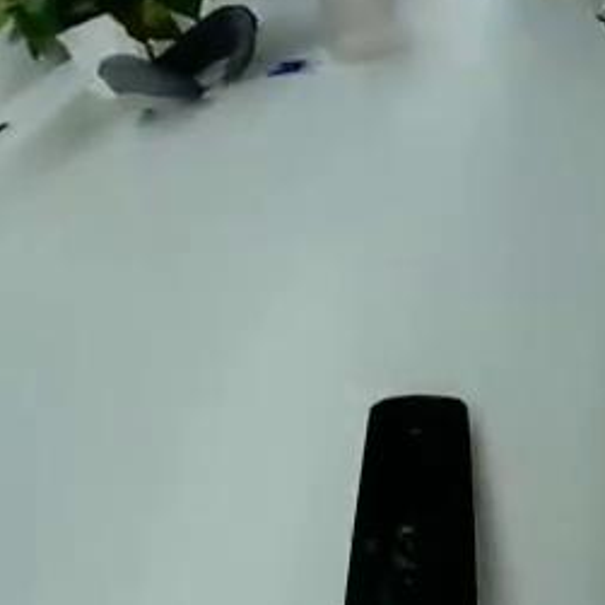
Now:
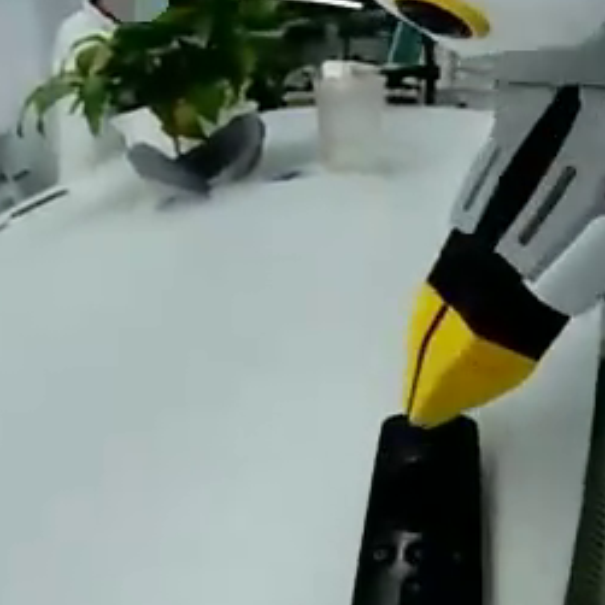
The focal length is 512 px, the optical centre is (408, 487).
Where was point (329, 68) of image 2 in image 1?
out of view
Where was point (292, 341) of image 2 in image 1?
[437, 294]
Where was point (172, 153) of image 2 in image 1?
[146, 57]
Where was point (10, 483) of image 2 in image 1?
[154, 531]
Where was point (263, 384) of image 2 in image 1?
[436, 357]
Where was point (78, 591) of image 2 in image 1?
out of view
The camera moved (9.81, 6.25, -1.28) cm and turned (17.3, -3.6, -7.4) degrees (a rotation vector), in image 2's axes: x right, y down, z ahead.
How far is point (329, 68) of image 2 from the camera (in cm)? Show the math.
Match in image 1: out of view, so can't triangulate
Depth ≈ 42.1 cm
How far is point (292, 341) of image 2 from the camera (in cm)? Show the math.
Match in image 1: (437, 294)
Lens distortion: too large to triangulate
Depth ≈ 26.0 cm
